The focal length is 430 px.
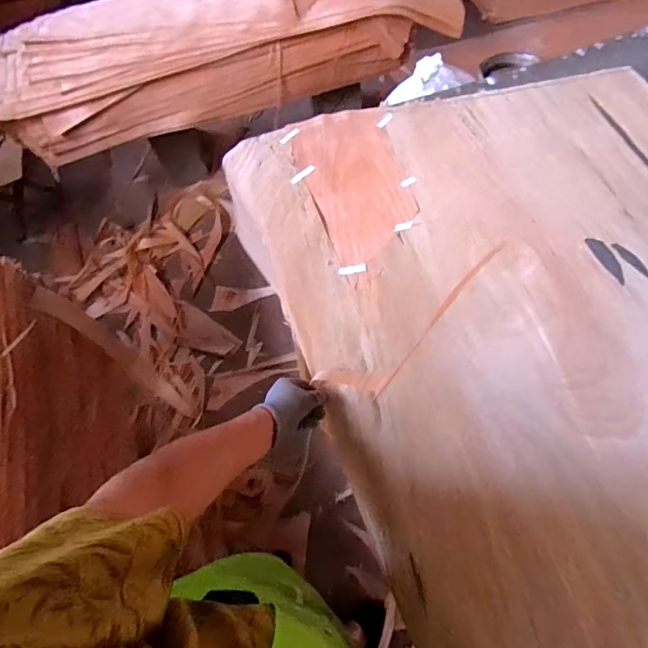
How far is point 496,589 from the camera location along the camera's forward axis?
529 millimetres

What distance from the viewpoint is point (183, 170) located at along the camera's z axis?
1.932 m

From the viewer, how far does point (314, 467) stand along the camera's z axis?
1.346 m

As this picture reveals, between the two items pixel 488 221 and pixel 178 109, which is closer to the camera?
pixel 488 221

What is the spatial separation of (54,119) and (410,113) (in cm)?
119.1

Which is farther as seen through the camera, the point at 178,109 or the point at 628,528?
the point at 178,109

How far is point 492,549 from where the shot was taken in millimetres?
546

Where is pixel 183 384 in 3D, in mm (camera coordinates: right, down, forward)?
(-487, 209, 1519)

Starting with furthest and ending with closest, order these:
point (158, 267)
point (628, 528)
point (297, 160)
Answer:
point (158, 267) → point (297, 160) → point (628, 528)

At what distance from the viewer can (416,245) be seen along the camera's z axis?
0.759 meters

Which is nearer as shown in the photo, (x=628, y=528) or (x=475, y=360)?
(x=628, y=528)

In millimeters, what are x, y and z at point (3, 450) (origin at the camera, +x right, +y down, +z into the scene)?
(-535, 210, 745)

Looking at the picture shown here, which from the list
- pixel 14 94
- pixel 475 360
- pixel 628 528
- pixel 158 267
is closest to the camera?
pixel 628 528

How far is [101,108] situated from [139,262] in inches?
22.47

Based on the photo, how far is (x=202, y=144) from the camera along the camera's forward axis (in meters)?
1.905

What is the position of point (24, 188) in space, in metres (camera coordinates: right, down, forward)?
(-1.275, -0.582, 1.856)

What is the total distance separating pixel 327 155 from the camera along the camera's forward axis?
2.889 ft

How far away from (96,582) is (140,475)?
7.34 inches

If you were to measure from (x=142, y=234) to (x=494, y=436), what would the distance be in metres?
1.634

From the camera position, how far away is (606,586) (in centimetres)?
50.2

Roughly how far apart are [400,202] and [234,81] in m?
1.027

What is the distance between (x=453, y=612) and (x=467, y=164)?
2.459 feet

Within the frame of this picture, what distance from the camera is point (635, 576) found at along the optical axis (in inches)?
19.68
